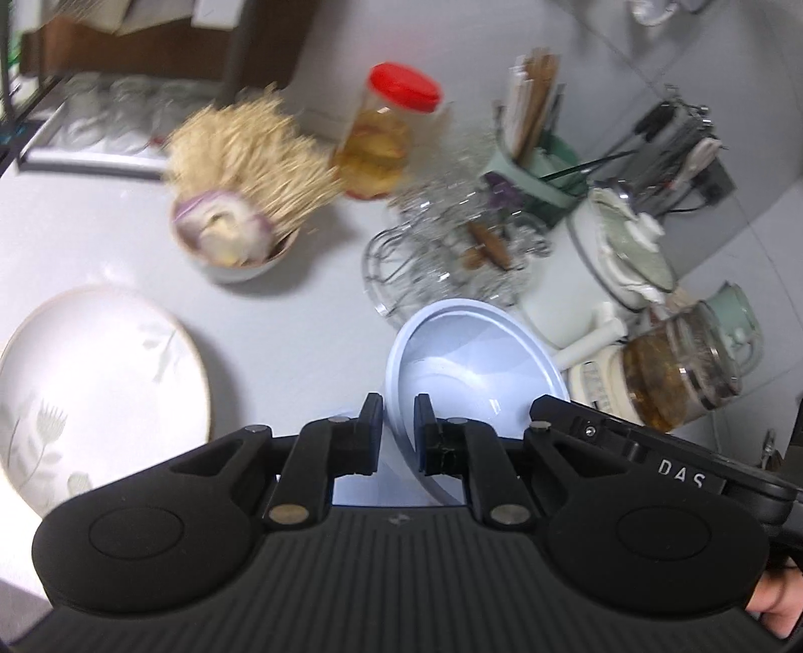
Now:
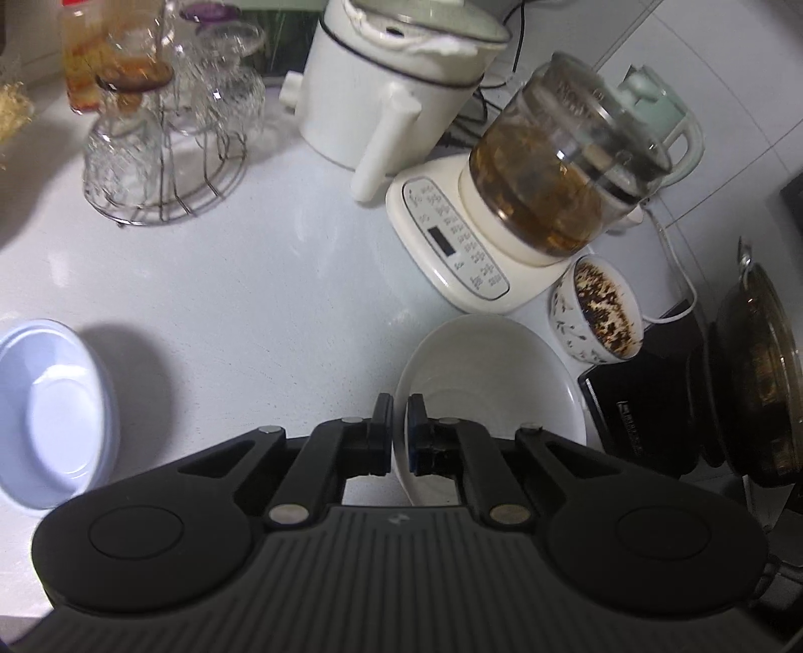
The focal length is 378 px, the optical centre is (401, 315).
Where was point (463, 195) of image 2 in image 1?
[611, 375]
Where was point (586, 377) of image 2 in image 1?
hidden
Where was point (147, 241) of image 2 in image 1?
hidden
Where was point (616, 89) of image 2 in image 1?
[723, 333]
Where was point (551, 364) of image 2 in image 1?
hidden
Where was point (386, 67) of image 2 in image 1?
[608, 290]
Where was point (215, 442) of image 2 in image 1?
hidden
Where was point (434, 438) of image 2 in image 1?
on the gripper
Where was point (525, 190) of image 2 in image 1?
[654, 388]
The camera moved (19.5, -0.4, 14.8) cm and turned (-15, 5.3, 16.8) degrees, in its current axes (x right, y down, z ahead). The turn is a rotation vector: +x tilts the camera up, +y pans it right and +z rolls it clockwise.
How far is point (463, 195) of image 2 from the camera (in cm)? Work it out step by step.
In image 1: (611, 375)
Lens distortion: too large to triangulate
Depth ≈ 36.2 cm
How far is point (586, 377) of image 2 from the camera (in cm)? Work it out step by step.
In image 1: hidden, so can't triangulate
Depth ≈ 37.8 cm
